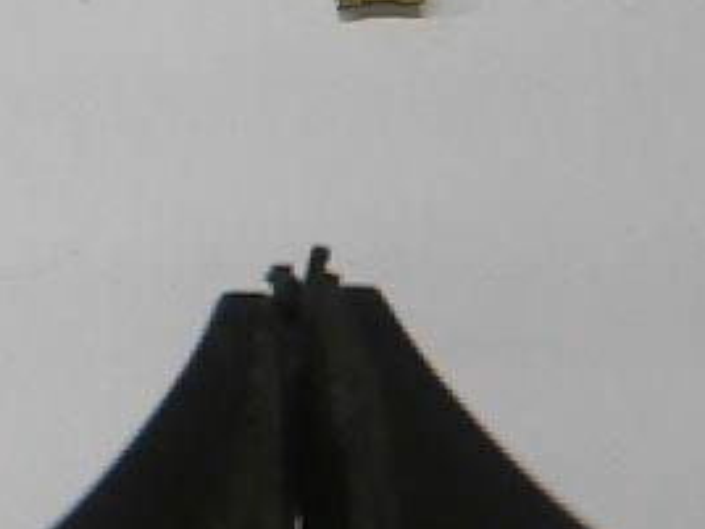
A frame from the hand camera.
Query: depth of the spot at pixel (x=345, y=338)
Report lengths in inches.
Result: 4.4
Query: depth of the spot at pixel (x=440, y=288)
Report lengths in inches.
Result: 16.2
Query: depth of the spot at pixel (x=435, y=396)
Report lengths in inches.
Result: 4.0
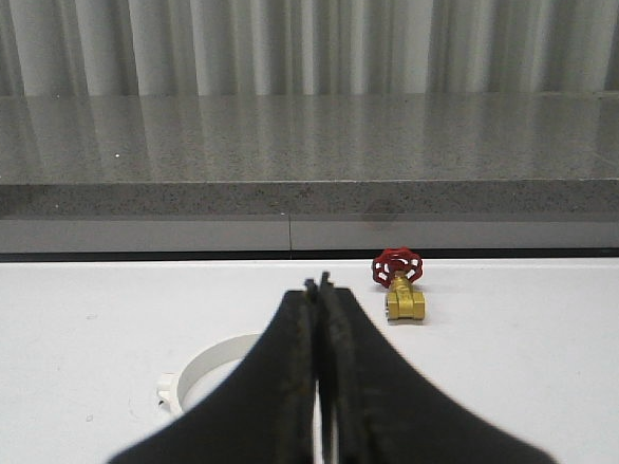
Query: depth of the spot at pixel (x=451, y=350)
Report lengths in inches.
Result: 17.6
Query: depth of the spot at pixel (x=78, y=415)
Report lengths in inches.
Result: 15.3
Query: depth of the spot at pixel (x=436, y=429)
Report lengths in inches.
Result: 2.6
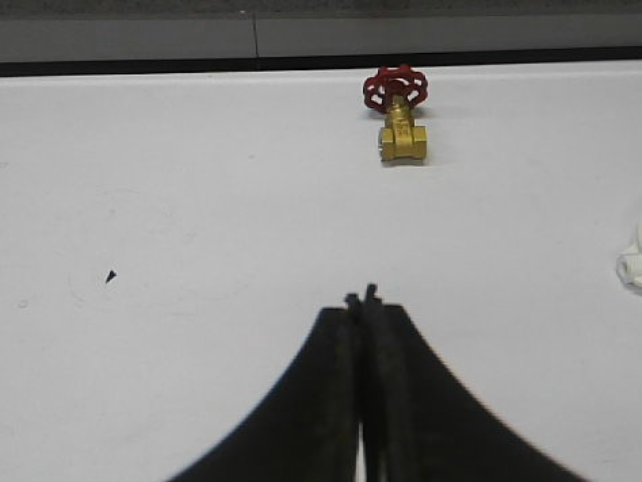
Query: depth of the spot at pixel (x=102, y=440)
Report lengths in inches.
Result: 13.9
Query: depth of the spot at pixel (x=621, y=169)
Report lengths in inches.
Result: 18.9
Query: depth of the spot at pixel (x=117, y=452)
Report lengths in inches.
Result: 13.8
